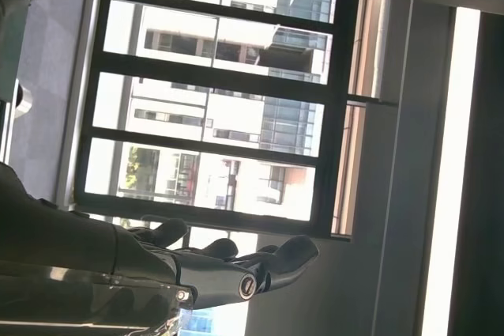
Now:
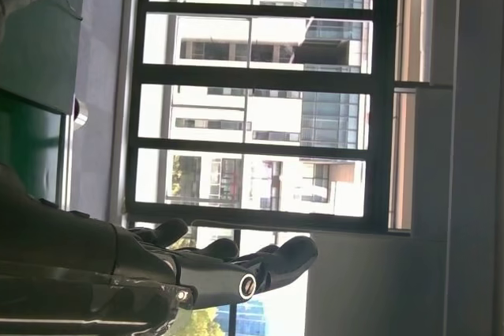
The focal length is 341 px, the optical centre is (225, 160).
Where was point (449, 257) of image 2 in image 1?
[384, 262]
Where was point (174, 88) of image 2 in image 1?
[135, 78]
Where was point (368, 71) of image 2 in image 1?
[325, 82]
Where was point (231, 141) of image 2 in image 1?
[189, 138]
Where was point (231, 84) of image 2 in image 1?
[194, 82]
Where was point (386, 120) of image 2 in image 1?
[337, 130]
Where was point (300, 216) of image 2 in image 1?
[253, 217]
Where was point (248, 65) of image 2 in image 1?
[212, 64]
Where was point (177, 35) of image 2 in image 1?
[142, 25]
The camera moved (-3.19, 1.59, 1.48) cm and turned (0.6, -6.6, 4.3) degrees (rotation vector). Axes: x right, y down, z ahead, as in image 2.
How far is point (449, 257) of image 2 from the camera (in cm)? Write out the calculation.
Match in image 1: (384, 262)
Lens distortion: small
Corrected for the turn = (384, 262) rotated by (-0.6, 6.6, -4.3) degrees = (443, 258)
Disparity in x = 443 - 449 = -6 px, too small to triangulate
Depth by eye ≈ 218.8 cm
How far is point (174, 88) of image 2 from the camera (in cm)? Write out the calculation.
Match in image 1: (135, 78)
Lens distortion: small
Corrected for the turn = (135, 78) rotated by (-0.6, 6.6, -4.3) degrees = (171, 89)
Disparity in x = 171 - 174 = -3 px, too small to triangulate
Depth by eye ≈ 269.6 cm
